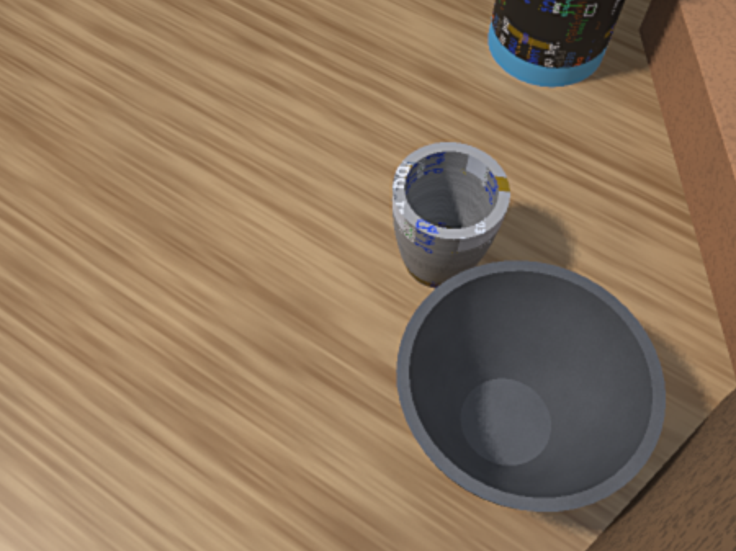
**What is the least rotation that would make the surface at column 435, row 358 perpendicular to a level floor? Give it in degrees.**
about 27 degrees

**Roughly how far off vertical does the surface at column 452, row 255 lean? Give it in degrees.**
about 4 degrees

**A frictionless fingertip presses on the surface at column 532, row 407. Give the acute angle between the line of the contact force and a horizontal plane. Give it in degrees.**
about 90 degrees

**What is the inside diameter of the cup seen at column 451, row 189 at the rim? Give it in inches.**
about 1.6 inches

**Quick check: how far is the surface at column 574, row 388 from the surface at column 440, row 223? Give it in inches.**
about 4.1 inches

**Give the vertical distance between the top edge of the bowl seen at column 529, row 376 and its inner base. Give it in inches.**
about 2.1 inches

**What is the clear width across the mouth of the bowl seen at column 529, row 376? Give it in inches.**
about 3.6 inches

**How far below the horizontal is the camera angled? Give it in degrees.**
about 61 degrees

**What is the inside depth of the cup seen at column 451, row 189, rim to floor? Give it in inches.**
about 2.2 inches

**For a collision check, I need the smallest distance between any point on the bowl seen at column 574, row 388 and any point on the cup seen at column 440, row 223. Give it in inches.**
about 0.5 inches

